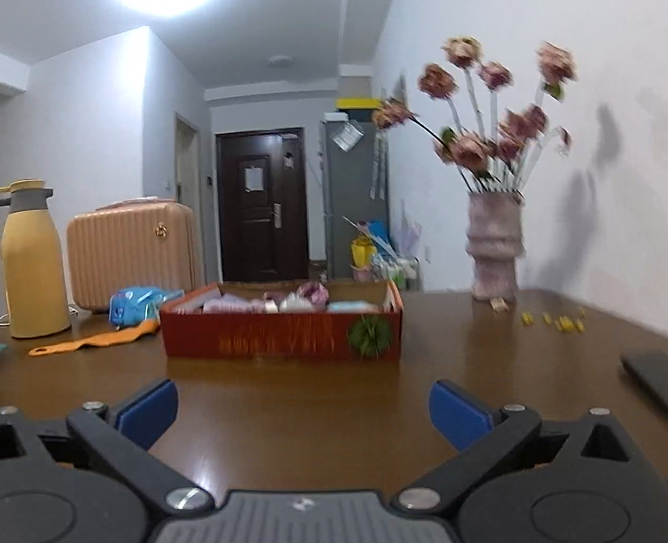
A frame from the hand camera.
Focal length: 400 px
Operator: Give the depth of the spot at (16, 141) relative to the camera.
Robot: 8.7 ft
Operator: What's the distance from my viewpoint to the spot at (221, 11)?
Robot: 8.8 ft
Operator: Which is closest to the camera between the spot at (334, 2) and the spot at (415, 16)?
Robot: the spot at (415, 16)
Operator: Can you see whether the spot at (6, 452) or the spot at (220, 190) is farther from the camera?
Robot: the spot at (220, 190)
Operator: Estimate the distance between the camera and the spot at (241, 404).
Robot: 1.3 ft
